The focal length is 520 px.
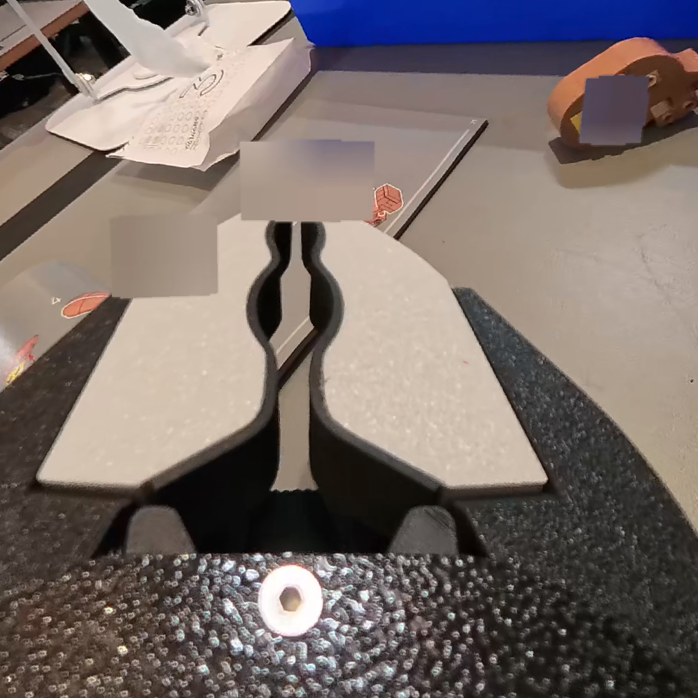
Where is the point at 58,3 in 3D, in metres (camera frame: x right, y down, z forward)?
(-0.892, -1.062, 1.322)

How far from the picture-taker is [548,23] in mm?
264

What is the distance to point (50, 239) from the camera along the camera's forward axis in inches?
12.66

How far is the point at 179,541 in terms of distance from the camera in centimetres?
6.0

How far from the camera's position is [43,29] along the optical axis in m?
1.21

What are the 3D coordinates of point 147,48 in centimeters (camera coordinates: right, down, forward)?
(-15.7, -23.5, 34.8)

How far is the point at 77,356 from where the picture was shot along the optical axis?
0.255 ft

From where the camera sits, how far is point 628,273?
191 mm

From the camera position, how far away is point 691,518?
0.499ft

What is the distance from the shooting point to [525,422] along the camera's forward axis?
3.03 inches

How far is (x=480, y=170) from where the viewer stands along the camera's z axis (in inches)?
9.38

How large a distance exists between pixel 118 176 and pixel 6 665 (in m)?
0.36

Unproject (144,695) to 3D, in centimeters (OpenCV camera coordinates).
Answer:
(-1.7, 2.7, 4.8)
